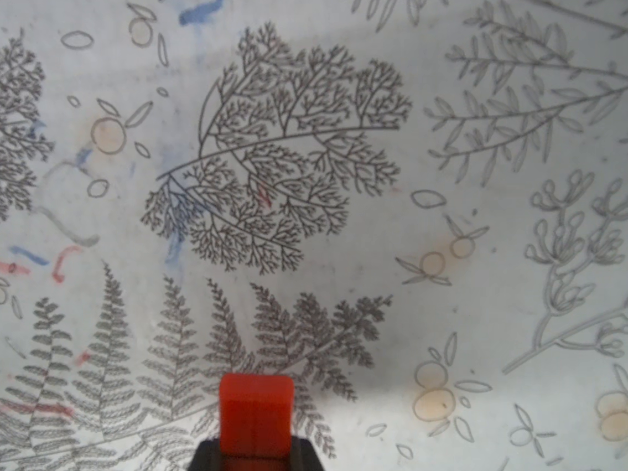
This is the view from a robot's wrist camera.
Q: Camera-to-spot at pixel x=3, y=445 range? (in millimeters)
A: 108 mm.
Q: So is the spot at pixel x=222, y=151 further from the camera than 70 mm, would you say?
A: Yes.
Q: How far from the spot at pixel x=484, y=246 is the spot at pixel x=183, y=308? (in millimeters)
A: 88 mm.
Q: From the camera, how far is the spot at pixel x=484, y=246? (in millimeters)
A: 114 mm.
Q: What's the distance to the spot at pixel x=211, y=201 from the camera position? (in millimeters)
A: 100 mm.
